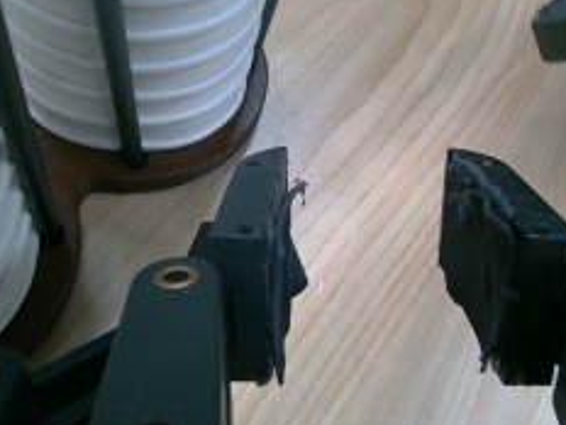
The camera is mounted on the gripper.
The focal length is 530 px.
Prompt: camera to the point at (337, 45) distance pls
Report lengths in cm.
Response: 25.0 cm.

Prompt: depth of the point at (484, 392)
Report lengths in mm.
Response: 192 mm.

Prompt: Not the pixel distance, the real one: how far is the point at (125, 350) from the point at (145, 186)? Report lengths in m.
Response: 0.137 m.

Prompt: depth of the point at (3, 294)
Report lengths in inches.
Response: 5.8 in.

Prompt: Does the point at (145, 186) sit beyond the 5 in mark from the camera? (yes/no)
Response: Yes.

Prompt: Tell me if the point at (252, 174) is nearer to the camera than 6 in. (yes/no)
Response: Yes.

